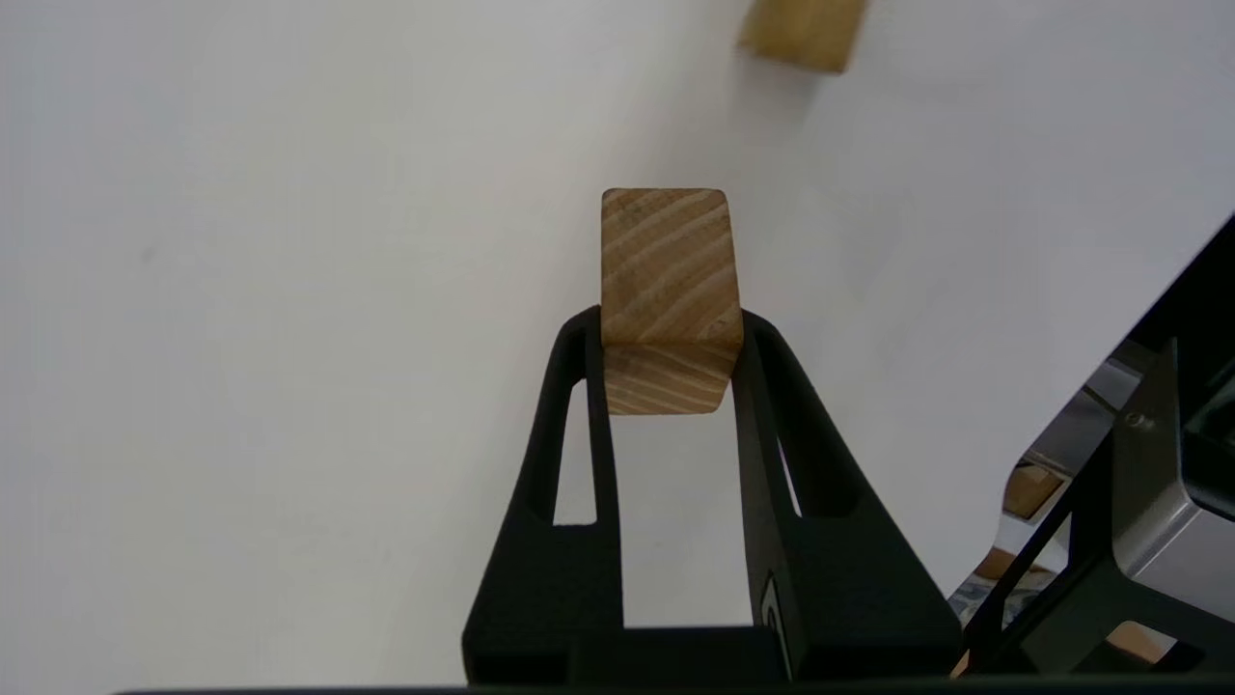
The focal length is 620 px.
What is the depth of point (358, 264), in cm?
27.8
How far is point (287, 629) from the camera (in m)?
0.374
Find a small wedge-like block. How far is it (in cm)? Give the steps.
Location: (668, 300)
Edge pixels: (601, 301), (739, 301)
Size in the image = 739 − 601 = 138 px
Real size ≈ 2.6 cm
Distance from the camera = focal length × real size / size in the image = 620 × 2.6 / 138 = 11.7 cm
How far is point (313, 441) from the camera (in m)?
0.318
